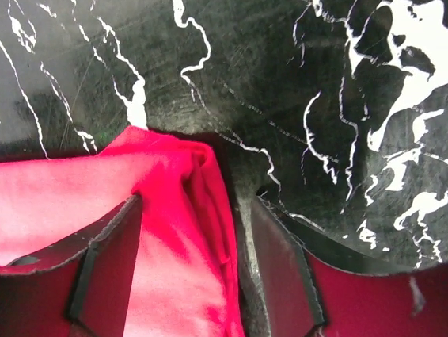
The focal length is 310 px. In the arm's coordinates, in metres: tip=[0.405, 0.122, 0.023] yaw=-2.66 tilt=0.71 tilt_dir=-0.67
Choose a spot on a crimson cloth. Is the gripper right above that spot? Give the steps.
Crimson cloth: at (11, 208)
Where the gripper would land: (194, 204)
Offset right in the image ≈ -0.112 m
Offset up in the image ≈ -0.013 m
Image right, in the arm's axes = (cos(yaw), sin(yaw)) = (cos(-2.66), sin(-2.66)) = (-0.886, -0.463)
Image up, in the arm's axes = (-sin(yaw), cos(yaw)) = (0.463, -0.886)
Move = offset right × image right + offset up × image up = -0.112 × (-0.886, -0.463) + (-0.013) × (0.463, -0.886) = (0.093, 0.063) m
Target = tip + move = (0.405, 0.122) + (0.093, 0.063) = (0.498, 0.185) m
Distance to move = √(0.093² + 0.063²) = 0.112 m
Lined up (within 0.02 m)? 0.112 ≥ 0.02, so no
